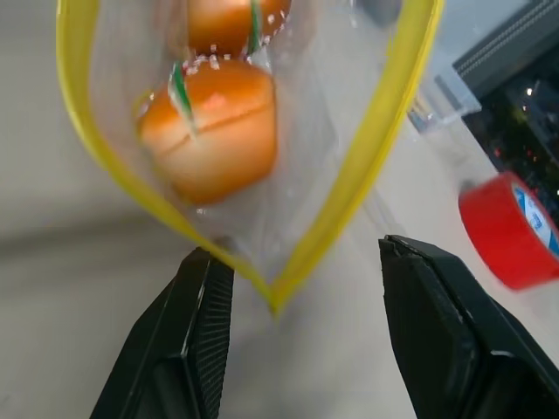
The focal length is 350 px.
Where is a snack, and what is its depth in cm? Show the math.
Location: (214, 147)
Edge pixels: (186, 76), (252, 182)
Apparent size = √((252 - 186)² + (182 - 76)²) = 125 px
Physical size ≈ 3.9 cm
Depth = focal length · physical size / apparent size = 350 · 3.9 / 125 = 10.9 cm
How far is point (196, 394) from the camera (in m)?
0.063
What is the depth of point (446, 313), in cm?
6.3
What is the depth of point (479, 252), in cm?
30.0
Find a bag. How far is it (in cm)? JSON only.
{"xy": [265, 161], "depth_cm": 11.5}
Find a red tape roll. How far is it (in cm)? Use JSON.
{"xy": [513, 233], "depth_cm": 28.3}
